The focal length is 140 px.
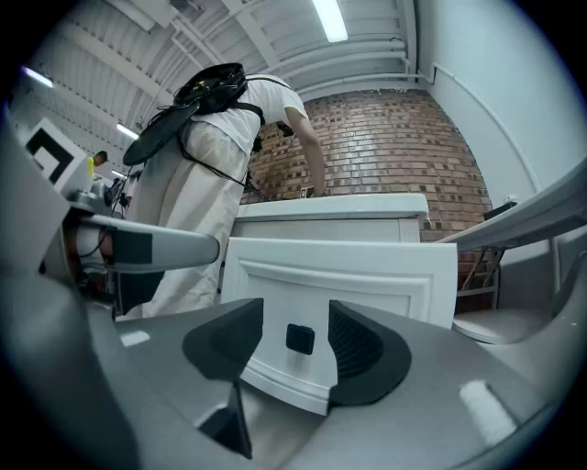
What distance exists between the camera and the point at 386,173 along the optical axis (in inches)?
30.69

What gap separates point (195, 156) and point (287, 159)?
3.256 feet

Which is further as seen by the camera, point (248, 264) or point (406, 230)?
point (406, 230)

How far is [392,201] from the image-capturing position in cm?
28.7

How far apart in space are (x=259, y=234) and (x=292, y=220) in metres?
0.127

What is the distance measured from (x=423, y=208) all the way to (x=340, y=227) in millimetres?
210

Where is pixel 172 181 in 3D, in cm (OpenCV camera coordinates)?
(-38.5, -16.3, 34.0)

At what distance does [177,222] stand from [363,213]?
1.644 feet

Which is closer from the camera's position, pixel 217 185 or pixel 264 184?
pixel 217 185

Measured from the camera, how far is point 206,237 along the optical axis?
94mm

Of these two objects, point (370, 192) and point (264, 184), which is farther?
point (264, 184)

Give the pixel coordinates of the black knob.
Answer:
(300, 339)

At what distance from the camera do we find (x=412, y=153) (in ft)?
2.385

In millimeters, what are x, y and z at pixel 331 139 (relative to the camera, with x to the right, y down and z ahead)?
(316, -797, 1038)

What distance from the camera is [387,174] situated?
0.775 metres

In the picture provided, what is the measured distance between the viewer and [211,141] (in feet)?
1.136

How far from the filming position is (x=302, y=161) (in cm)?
111.3

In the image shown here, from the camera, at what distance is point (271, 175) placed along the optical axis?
4.007 feet
